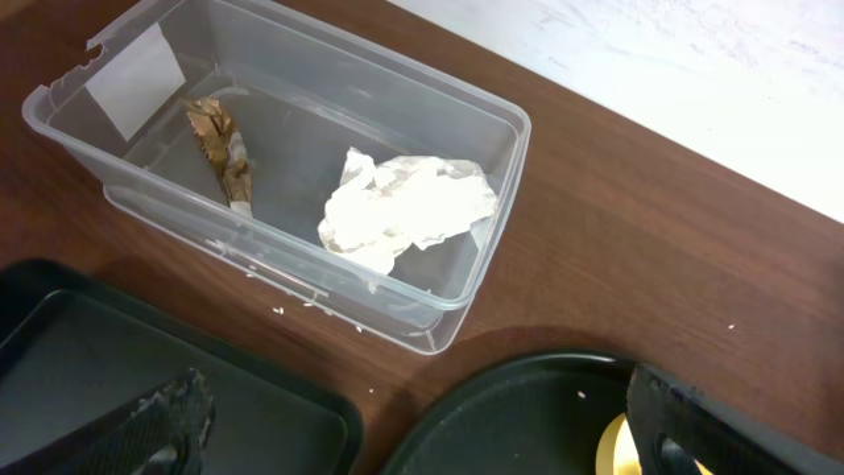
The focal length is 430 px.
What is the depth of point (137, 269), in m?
0.34
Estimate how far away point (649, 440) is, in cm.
8.7
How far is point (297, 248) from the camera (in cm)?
26.9
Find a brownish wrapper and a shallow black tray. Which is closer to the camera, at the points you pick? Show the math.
Brownish wrapper: at (215, 131), depth ≈ 38.7 cm
Shallow black tray: at (92, 347), depth ≈ 30.9 cm
Depths: 30.9 < 38.7
Closer: shallow black tray
